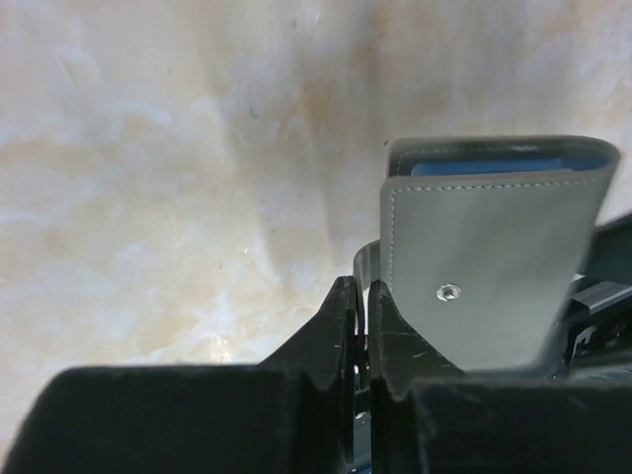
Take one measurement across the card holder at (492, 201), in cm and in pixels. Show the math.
Actual span: about 7.3 cm
Opposite edges: (380, 253), (585, 253)
Apparent span = 585 - 380 = 205 px
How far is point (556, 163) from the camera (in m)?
0.137
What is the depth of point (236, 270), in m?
0.214
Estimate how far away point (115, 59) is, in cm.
15.7
